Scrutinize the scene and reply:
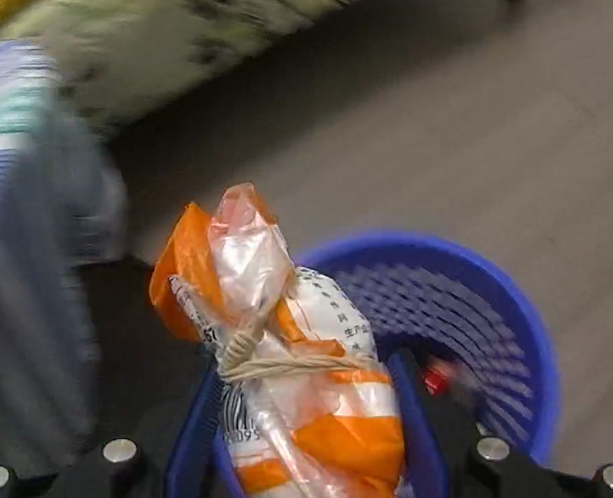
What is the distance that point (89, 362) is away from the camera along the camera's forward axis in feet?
0.999

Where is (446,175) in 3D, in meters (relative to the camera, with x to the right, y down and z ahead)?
(0.231, -0.123, 0.688)

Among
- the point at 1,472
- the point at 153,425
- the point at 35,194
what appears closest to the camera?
the point at 1,472

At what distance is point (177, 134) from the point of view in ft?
2.877

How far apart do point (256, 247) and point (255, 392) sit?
0.039m

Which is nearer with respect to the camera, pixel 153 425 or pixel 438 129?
pixel 153 425

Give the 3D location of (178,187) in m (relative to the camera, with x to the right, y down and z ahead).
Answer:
(-0.243, -0.119, 0.800)

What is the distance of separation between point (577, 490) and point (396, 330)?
414 millimetres

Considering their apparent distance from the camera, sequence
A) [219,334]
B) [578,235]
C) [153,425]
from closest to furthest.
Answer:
[153,425] → [219,334] → [578,235]

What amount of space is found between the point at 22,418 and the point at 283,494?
0.632 feet

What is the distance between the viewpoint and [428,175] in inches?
27.35

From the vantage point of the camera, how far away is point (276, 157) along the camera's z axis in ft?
2.576

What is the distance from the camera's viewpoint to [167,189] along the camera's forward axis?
804 mm

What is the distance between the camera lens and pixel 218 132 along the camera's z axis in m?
0.851

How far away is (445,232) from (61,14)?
65.1 centimetres

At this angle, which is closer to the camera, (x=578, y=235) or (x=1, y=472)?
(x=1, y=472)

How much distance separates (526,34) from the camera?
0.847 m

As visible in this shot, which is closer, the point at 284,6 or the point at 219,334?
the point at 219,334

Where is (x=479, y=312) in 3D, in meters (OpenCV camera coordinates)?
(0.153, 0.055, 0.363)

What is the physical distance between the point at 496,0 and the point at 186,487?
48.66 inches

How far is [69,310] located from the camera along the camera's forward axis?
0.901 ft

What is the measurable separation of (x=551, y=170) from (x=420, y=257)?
17.97 inches

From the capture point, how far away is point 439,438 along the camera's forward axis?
0.083 m
